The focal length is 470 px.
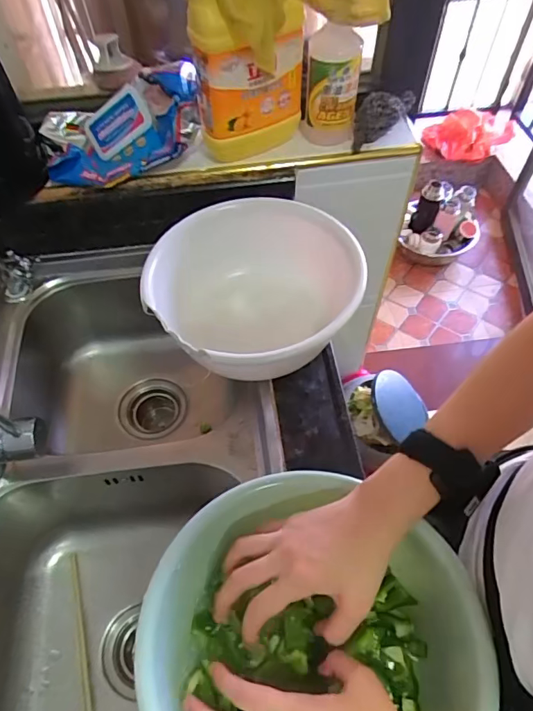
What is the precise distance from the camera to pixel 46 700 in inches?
20.83

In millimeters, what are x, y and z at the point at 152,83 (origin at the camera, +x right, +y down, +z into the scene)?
(-164, -386, 706)

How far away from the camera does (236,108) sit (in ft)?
2.22

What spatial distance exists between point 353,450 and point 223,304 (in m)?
0.26

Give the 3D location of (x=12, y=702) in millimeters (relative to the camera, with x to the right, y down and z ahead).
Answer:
(-294, 402, 511)

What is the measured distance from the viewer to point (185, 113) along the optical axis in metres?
0.68

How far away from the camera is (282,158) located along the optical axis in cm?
75.0

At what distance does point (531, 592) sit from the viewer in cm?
27.5

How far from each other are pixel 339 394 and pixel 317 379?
32 mm

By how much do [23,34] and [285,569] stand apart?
2233 millimetres

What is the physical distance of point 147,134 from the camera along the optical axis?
725 millimetres

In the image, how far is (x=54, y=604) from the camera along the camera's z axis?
1.929 ft

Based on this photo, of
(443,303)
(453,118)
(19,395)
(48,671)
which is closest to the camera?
(48,671)

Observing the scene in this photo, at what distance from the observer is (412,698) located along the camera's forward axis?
0.36m

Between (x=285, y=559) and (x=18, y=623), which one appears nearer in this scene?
(x=285, y=559)

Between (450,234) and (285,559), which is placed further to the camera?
(450,234)

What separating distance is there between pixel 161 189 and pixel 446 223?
4.699 feet

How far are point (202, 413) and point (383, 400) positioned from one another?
49.1 centimetres

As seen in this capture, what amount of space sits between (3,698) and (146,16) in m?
1.17

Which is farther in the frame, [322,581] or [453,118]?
[453,118]

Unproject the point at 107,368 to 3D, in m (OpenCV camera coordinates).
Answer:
(-0.271, 0.024, 0.801)

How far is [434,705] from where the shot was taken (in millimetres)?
368

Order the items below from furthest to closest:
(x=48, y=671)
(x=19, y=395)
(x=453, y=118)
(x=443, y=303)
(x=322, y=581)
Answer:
(x=453, y=118), (x=443, y=303), (x=19, y=395), (x=48, y=671), (x=322, y=581)
